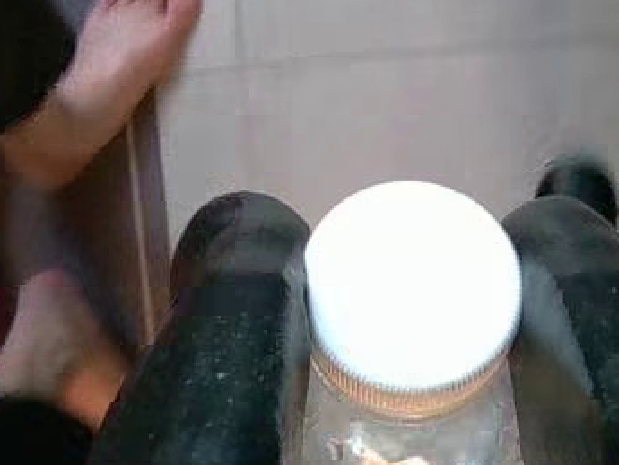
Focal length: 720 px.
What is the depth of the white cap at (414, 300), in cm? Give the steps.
Actual size ≈ 2.9 cm
Endpoints: (403, 181), (426, 412)
Size in pixels = √((426 − 403)² + (412 − 181)²) = 232 px
Depth = focal length × actual size / size in pixels = 720 × 2.9 / 232 = 9.0 cm
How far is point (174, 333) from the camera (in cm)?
6.7
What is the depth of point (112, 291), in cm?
69.3
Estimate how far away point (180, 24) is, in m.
0.643
